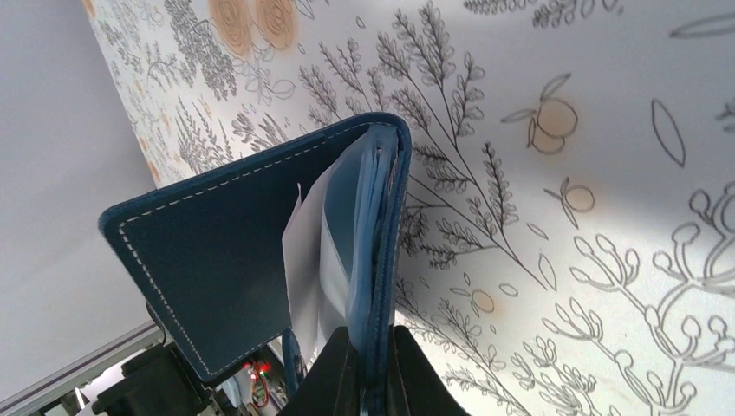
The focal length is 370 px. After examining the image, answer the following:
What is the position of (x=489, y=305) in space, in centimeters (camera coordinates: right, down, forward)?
(4.2, 3.3, 13.0)

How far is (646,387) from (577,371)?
1.8cm

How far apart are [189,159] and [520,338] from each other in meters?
0.32

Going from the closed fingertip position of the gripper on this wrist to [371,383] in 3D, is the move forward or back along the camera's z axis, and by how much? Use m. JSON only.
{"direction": "back", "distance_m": 0.019}

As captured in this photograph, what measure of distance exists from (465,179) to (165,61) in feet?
0.86

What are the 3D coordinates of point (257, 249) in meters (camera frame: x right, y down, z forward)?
(-0.034, 0.011, 0.113)

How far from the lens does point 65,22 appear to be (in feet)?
1.43

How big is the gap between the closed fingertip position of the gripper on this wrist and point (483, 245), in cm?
4.9

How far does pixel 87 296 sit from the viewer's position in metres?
0.63

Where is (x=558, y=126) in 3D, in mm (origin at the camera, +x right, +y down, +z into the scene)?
(44, -20, 87)

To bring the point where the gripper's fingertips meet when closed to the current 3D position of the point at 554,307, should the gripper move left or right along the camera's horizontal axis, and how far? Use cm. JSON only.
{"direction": "right", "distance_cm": 5.3}

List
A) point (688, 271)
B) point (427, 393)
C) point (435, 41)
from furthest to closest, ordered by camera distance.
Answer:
point (435, 41) > point (688, 271) > point (427, 393)

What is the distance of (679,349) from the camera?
0.09 meters

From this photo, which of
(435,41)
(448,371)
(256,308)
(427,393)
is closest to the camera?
(427,393)

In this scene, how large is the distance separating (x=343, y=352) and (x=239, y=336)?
0.08 metres

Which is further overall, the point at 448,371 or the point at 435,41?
the point at 448,371

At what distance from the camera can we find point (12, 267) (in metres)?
0.53

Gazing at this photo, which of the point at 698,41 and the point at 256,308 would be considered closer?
the point at 698,41

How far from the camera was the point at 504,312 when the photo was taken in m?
0.13

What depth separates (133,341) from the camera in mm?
729

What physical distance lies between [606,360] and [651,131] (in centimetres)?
6.6

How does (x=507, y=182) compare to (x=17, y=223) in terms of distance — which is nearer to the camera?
(x=507, y=182)

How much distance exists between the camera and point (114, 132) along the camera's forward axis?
529 millimetres

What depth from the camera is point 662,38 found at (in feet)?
0.22

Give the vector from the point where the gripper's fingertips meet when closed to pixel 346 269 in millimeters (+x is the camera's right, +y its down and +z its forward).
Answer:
(-8, -19, 2)

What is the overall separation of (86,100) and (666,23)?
0.61 metres

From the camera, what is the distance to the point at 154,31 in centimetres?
26.7
